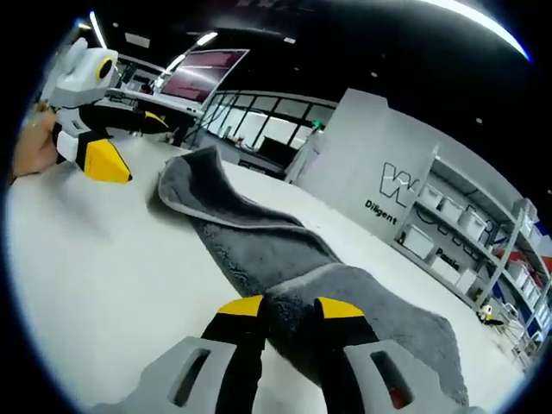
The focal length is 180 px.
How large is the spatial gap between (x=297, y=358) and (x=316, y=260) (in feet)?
0.456

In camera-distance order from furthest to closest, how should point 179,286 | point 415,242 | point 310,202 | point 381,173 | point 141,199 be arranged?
point 381,173 → point 415,242 → point 310,202 → point 141,199 → point 179,286

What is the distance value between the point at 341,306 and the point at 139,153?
446 mm

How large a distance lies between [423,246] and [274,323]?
2.263m

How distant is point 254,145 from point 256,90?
1.845 meters

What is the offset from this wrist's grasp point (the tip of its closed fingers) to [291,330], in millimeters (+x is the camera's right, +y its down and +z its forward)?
(-8, 20, -26)

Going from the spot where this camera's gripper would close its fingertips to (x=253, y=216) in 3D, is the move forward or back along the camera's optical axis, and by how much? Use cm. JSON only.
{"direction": "forward", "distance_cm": 8.8}

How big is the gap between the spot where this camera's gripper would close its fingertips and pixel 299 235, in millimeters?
115

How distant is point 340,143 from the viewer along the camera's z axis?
8.476ft

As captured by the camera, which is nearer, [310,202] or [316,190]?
[310,202]

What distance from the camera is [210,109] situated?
17.894 ft

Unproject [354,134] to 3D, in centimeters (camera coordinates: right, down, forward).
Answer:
(104.1, -122.3, 248.5)

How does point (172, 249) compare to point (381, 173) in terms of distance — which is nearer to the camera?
point (172, 249)

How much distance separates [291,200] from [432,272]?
2014 millimetres

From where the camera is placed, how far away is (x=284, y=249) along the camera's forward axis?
0.207 m

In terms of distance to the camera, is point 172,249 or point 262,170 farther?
point 262,170

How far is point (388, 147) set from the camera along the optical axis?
228.8 centimetres

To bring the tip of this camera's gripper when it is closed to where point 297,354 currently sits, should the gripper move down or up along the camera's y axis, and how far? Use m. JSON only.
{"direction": "down", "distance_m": 0.035}

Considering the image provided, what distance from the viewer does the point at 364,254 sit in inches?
16.83

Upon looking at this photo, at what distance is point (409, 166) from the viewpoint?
7.001ft

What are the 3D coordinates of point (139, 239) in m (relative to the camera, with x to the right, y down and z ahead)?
(-0.120, 0.020, 0.112)

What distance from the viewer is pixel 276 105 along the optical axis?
422.4 cm

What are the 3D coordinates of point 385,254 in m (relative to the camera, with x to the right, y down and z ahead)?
(0.351, 0.139, 0.574)

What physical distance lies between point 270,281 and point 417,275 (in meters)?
0.624

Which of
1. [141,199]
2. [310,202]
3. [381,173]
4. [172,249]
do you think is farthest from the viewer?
[381,173]

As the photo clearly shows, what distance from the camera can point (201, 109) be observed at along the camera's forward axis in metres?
0.405

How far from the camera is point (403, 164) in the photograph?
7.165 ft
